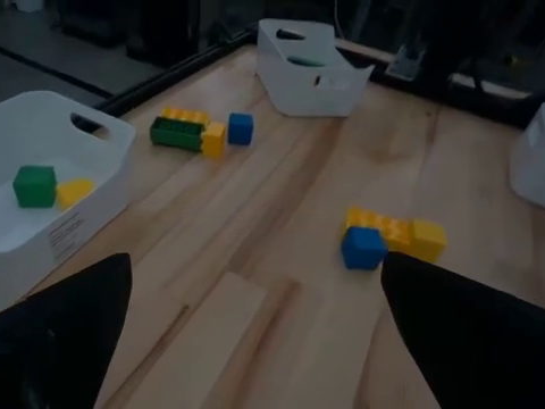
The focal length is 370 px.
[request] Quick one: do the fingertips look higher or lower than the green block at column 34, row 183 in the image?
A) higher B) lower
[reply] B)
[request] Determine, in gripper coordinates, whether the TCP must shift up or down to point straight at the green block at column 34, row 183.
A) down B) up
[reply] A)
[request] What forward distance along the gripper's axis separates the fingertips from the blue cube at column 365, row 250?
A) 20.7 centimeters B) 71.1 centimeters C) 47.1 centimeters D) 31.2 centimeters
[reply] A)
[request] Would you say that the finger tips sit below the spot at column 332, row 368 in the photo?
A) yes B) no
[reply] B)
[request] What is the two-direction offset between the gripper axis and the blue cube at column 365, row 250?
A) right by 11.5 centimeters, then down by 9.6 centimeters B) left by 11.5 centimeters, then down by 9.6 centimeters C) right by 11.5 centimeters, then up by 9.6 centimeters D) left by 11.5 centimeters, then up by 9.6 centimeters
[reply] A)
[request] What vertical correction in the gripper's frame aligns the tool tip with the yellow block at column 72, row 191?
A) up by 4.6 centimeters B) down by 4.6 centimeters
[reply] B)
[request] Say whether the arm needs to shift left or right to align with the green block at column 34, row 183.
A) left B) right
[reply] A)
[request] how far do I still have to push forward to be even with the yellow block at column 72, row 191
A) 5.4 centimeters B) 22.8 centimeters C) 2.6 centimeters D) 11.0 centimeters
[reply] B)
